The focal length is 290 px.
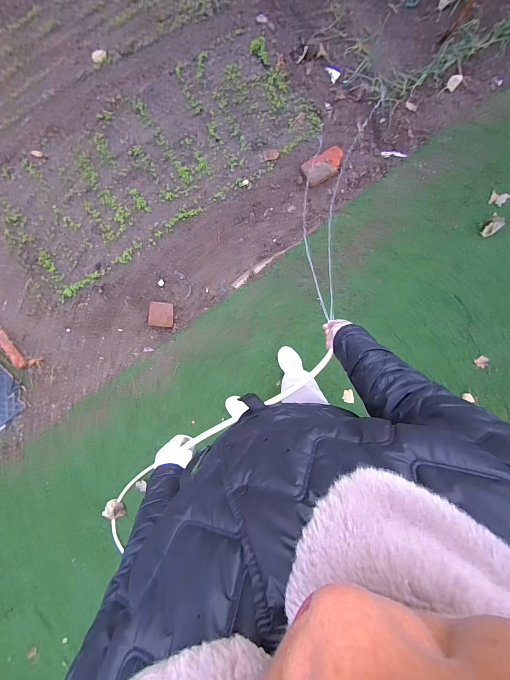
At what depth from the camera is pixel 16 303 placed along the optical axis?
4.607 ft

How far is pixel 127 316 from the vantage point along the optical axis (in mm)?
1412

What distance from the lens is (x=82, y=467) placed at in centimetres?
141.6

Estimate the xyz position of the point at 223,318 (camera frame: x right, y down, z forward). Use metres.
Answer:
(-0.158, -0.109, 1.452)

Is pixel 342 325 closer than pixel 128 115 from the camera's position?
Yes

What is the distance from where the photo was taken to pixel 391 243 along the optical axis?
4.863 ft

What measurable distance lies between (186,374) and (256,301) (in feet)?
1.66

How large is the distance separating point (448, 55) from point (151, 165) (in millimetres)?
1546

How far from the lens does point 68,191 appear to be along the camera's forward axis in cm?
142.6

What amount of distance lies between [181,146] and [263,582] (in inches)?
68.30

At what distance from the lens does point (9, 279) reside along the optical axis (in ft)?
4.65

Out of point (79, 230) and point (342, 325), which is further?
point (79, 230)

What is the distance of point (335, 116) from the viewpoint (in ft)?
4.93

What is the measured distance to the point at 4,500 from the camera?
1.43 meters

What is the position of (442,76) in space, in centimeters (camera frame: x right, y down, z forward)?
(94.5, -132.7, 145.3)

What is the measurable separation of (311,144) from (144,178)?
2.784ft

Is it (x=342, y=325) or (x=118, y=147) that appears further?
(x=118, y=147)

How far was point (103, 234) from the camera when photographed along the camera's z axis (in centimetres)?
142.3

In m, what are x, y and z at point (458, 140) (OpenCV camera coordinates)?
(1.039, -1.020, 1.472)

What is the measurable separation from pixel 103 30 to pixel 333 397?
215.5cm

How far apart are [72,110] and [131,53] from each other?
16.14 inches
